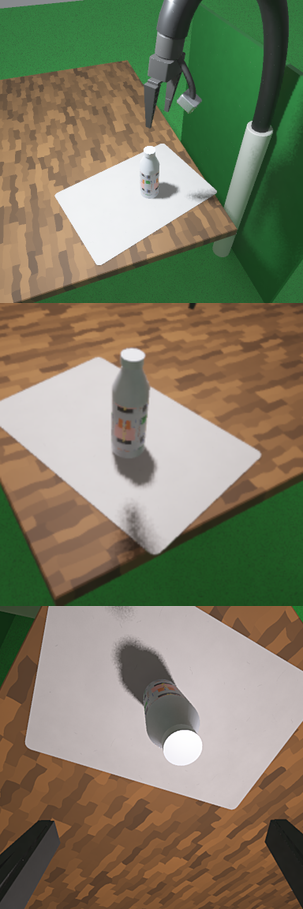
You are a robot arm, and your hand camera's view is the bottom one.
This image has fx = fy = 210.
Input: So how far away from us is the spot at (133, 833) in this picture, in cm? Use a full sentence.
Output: Looking through the camera, the spot at (133, 833) is about 43.1cm away.
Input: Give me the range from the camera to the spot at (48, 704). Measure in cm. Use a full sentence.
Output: The spot at (48, 704) appears at a camera distance of 29.8cm.
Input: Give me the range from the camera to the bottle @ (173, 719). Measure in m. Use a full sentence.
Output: The camera sees the bottle @ (173, 719) at a depth of 0.173m.
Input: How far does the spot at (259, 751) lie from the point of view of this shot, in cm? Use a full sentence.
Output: In this image, the depth of the spot at (259, 751) is roughly 35.3cm.
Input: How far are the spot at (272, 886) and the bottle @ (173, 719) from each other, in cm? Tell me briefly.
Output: Straight-line distance, the spot at (272, 886) to the bottle @ (173, 719): 64.0cm.
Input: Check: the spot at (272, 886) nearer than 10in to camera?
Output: No.
